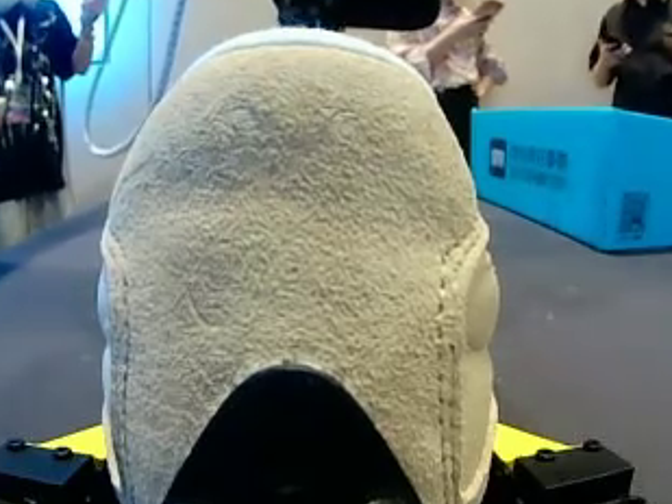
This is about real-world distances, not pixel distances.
### dist point (620, 137) to point (496, 74)?
1383 millimetres

### In three-dimensional space, how far apart are point (231, 379) and point (416, 196)?
38 millimetres

### Is point (496, 74) further away from the camera than point (353, 142)? Yes or no?
yes

